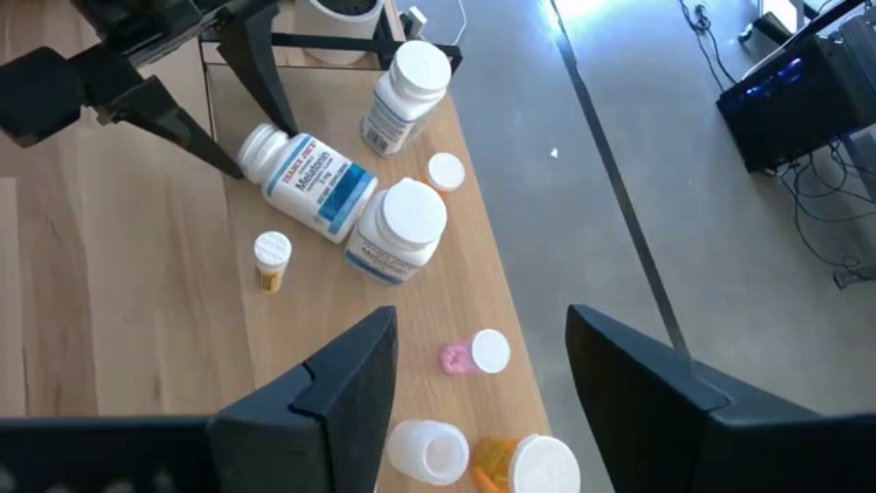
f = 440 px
Suppose the frame were flipped horizontally; would the white bottle at (318, 185) then be leftward of the pink vial? Format: JSON

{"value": "no"}

If the pink vial got shoved away from the white bottle at (318, 185), would it move to the right from the camera's view? Format: JSON

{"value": "yes"}

